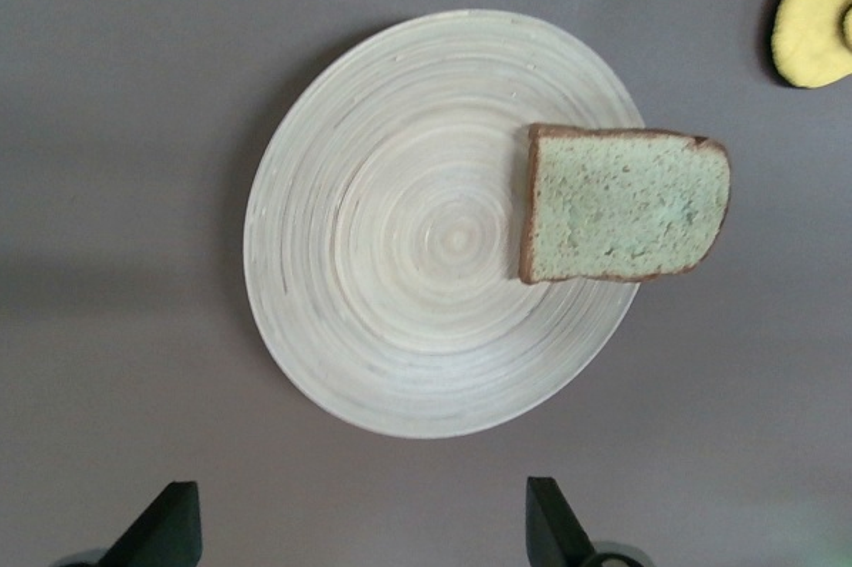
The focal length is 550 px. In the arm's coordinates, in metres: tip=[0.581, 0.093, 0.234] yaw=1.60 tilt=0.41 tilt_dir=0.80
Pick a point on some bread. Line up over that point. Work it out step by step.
Bread: at (629, 204)
Going straight down, the gripper lands at: (287, 264)
Offset right in the image ≈ 0.238 m
Offset up in the image ≈ 0.022 m
Image right, in the arm's axes = (cos(yaw), sin(yaw)) = (cos(1.60), sin(1.60)) = (-0.029, 1.000)
Image up, in the arm's axes = (-sin(yaw), cos(yaw)) = (-1.000, -0.029)
Move = offset right × image right + offset up × image up = 0.238 × (-0.029, 1.000) + 0.022 × (-1.000, -0.029) = (-0.029, 0.237) m
Goal = tip + move = (0.581, 0.093) + (-0.029, 0.237) = (0.552, 0.330) m
Distance to move = √((-0.029)² + 0.237²) = 0.239 m
Lined up before the move (within 0.02 m)? 0.239 ≥ 0.02, so no
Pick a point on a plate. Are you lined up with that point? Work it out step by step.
Plate: at (393, 311)
Going straight down, the gripper lands at: (287, 264)
Offset right in the image ≈ 0.075 m
Offset up in the image ≈ -0.052 m
Image right, in the arm's axes = (cos(yaw), sin(yaw)) = (cos(1.60), sin(1.60)) = (-0.029, 1.000)
Image up, in the arm's axes = (-sin(yaw), cos(yaw)) = (-1.000, -0.029)
Move = offset right × image right + offset up × image up = 0.075 × (-0.029, 1.000) + (-0.052) × (-1.000, -0.029) = (0.050, 0.077) m
Goal = tip + move = (0.581, 0.093) + (0.050, 0.077) = (0.631, 0.170) m
Distance to move = √(0.050² + 0.077²) = 0.092 m
Lined up (within 0.02 m)? 0.092 ≥ 0.02, so no
